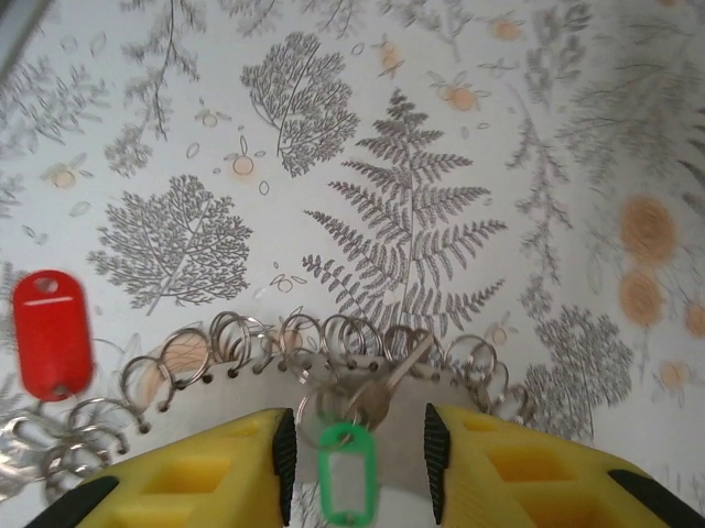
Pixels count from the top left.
(1) Which vertical rule-of-thirds line is the red tag at (50, 336) nearer to: left or right?
Solution: left
(2) If image x increased to the left instead, would the x of the red tag at (50, 336) minus the x of the brass key at (380, 399) be positive or negative?
Solution: positive
